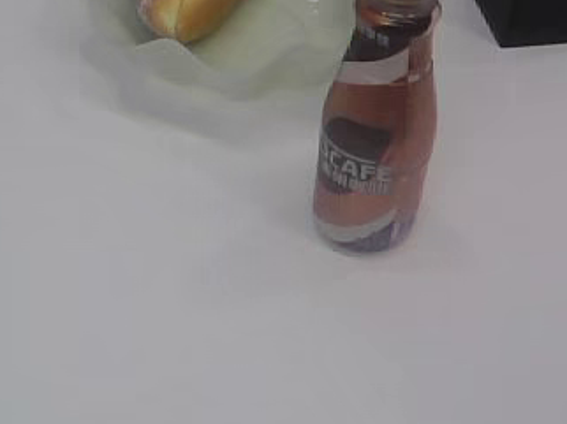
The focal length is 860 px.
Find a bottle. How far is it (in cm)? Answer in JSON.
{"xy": [381, 108], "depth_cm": 37.8}
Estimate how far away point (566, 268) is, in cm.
45.1
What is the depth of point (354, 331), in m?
0.414
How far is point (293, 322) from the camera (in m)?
0.415
